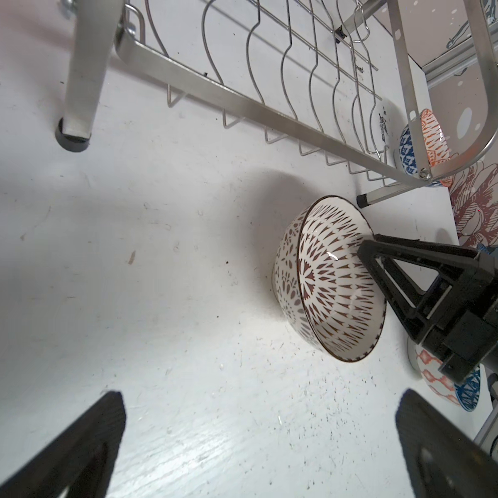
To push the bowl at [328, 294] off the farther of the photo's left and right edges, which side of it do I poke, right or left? right
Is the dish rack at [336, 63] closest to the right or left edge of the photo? right
